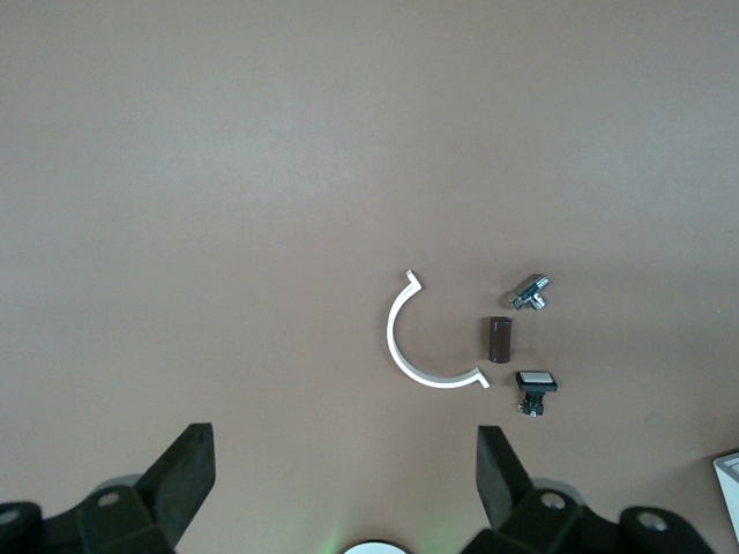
How far is the metal fitting at column 530, row 292 from me, looking through this camera in inches? approx. 24.1 inches
What distance separates the brown block at column 498, row 339 from the camera in inches? approx. 24.7 inches
Need depth of the surface at column 6, row 332 from the camera. (Unit: inches) approx. 27.6 inches
What distance separates the surface at column 597, row 468 from the camera in inches? approx. 26.4 inches
Camera-to-surface at column 370, row 241 range in inches? approx. 25.0 inches
Estimate depth: the small switch at column 535, row 384. (Unit: inches) approx. 24.6 inches
